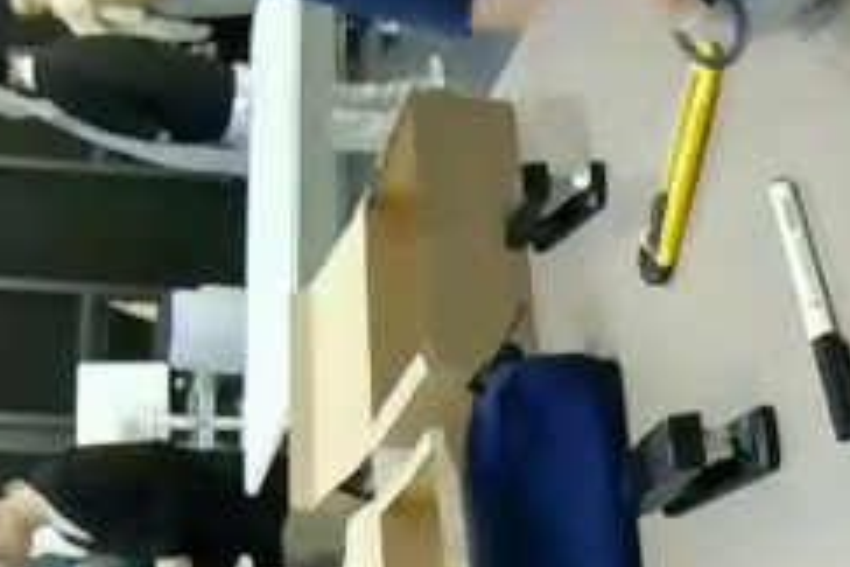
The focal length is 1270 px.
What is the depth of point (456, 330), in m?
0.89
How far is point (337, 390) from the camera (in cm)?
99.6
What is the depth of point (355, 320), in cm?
96.5
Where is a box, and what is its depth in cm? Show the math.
Position in the image: (414, 295)
Opposite edges: (411, 99), (411, 442)
Apparent size = 442 − 99 = 343 px
True size ≈ 25.3 cm
Distance = focal length × true size / apparent size = 1270 × 25.3 / 343 = 93.7 cm
